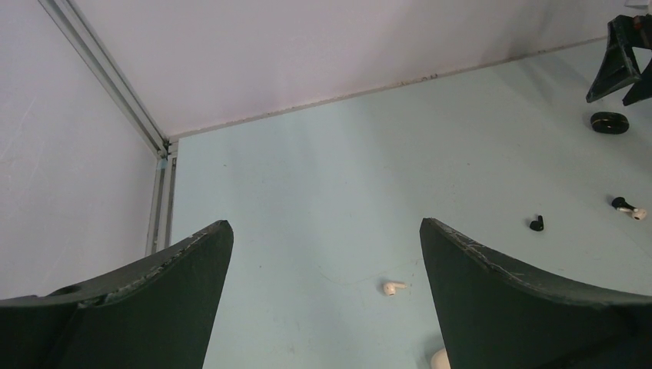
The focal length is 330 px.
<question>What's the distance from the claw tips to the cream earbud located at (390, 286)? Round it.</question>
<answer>33 cm.</answer>
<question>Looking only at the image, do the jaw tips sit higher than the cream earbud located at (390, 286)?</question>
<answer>Yes.</answer>
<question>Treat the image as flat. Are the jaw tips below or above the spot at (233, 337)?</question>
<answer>Above.</answer>
